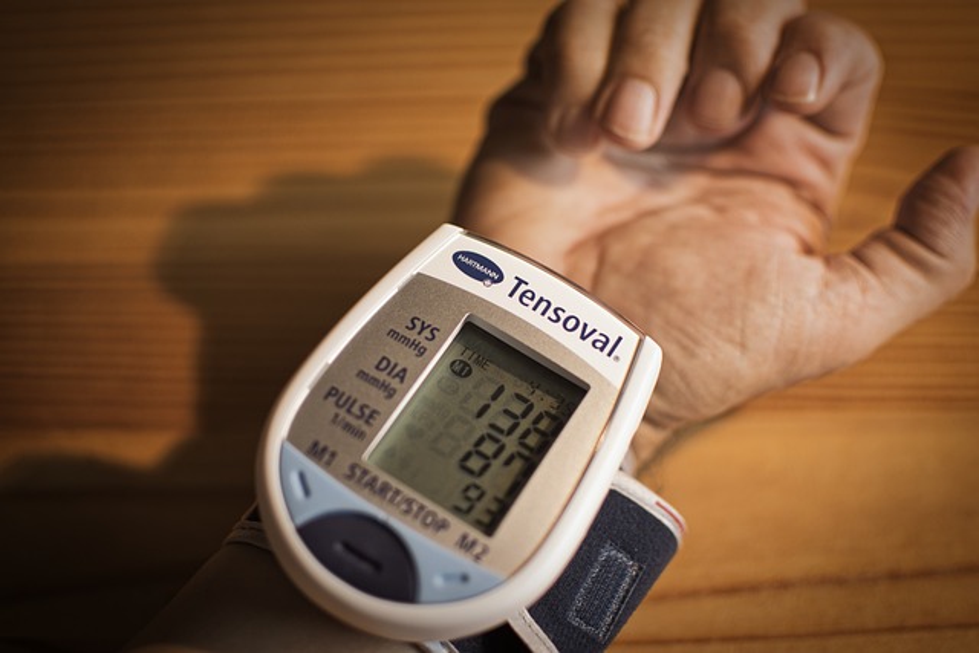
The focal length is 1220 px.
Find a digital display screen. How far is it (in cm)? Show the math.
Pixel: (478, 427)
Edge pixels: (418, 491), (537, 363)
Apparent size = √((537 - 418)² + (491 - 363)²) = 175 px
Actual size ≈ 3.2 cm
Distance = focal length × actual size / apparent size = 1220 × 3.2 / 175 = 22.3 cm
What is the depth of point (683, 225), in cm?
28.4
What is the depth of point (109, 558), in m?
0.257
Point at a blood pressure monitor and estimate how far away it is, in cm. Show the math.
Pixel: (465, 453)
Edge pixels: (303, 591), (621, 318)
Apparent size = √((621 - 303)² + (591 - 318)²) = 419 px
Actual size ≈ 7.5 cm
Distance = focal length × actual size / apparent size = 1220 × 7.5 / 419 = 21.8 cm
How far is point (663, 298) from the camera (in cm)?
27.1
